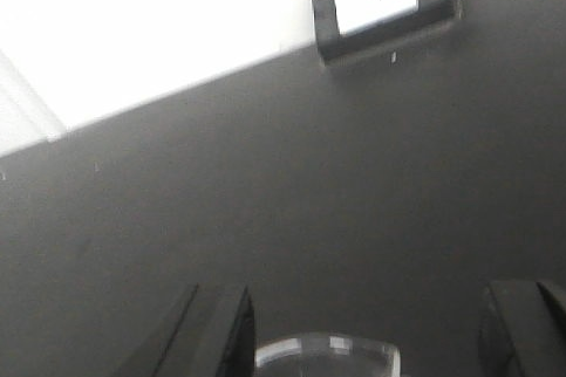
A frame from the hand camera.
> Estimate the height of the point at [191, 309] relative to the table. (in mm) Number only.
155
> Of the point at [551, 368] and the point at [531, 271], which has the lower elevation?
point at [531, 271]
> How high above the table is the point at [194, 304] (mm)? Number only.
154
